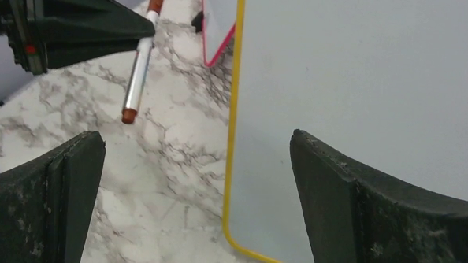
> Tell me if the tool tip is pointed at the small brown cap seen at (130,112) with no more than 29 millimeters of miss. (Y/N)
N.
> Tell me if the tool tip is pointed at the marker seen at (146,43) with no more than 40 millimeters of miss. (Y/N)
N.
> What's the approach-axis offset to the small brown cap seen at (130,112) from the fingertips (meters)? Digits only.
0.053
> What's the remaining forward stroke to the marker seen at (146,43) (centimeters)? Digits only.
11.2
